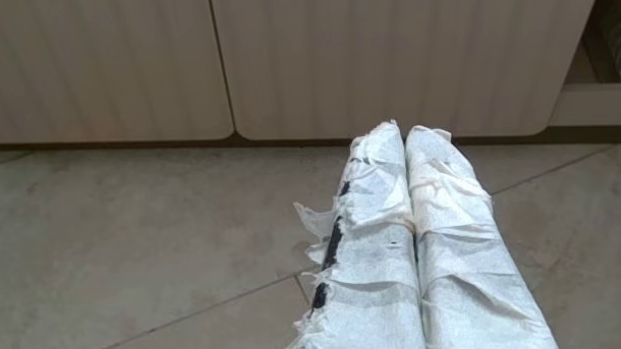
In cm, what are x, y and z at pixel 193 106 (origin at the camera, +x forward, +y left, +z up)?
(87.1, 15.0, 8.7)

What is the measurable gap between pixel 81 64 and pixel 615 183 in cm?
72.7

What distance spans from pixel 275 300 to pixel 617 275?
43.9cm

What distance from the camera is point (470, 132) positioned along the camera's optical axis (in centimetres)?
90.5

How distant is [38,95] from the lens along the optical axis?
85.7 cm

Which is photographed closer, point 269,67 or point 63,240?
point 269,67

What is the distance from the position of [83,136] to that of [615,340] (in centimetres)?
73.4

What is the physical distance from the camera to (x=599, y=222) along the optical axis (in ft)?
2.878

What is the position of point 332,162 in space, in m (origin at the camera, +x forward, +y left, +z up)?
(0.952, -0.032, 0.016)

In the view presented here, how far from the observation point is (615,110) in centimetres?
90.0

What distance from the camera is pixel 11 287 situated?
85.4cm

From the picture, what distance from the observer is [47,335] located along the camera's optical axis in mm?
810

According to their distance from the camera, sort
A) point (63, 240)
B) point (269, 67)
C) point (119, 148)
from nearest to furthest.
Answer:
point (269, 67), point (63, 240), point (119, 148)

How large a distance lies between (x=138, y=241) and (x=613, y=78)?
689 mm

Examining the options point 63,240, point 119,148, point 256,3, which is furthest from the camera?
point 119,148

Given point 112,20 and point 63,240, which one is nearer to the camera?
point 112,20

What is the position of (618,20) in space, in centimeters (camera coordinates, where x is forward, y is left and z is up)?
(88.2, -41.9, 20.9)

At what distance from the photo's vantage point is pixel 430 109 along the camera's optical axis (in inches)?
34.22

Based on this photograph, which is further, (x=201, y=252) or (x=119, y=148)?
(x=119, y=148)

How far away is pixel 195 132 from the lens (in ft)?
2.998

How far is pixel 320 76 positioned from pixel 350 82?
0.131ft

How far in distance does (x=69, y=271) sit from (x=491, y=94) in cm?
58.7

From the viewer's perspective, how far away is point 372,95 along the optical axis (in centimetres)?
84.9
